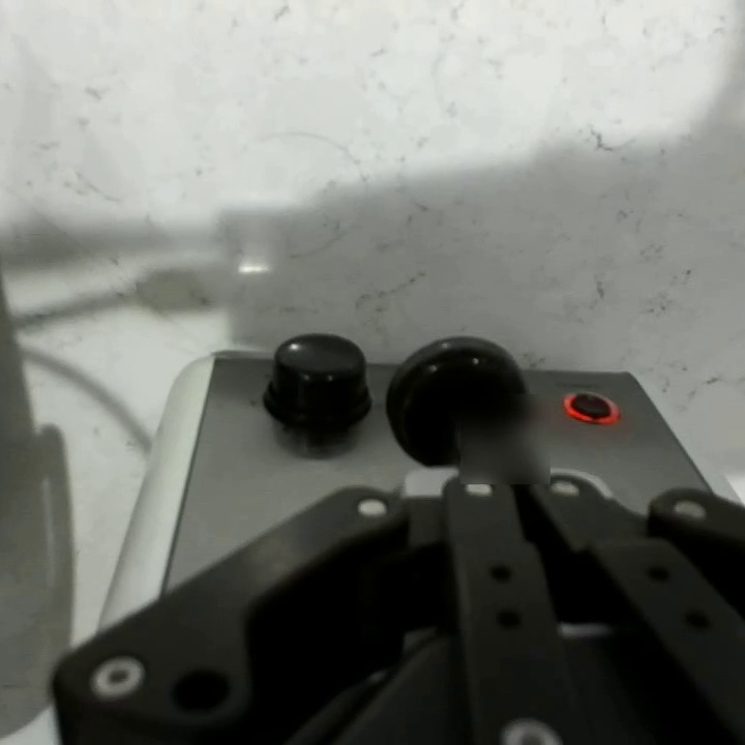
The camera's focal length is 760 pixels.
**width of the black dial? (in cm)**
Roughly 2.7 centimeters.

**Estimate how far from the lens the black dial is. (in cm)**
Roughly 19.6 centimeters.

